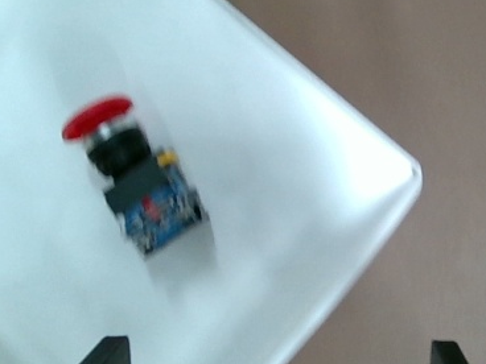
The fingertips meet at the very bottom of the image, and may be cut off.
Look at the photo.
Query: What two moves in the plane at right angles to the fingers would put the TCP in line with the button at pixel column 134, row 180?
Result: Left 80 mm, up 42 mm.
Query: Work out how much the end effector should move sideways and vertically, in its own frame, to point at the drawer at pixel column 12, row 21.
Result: Left 161 mm, up 127 mm.
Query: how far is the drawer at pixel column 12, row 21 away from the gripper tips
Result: 247 mm.
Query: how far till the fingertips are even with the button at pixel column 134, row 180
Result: 96 mm.
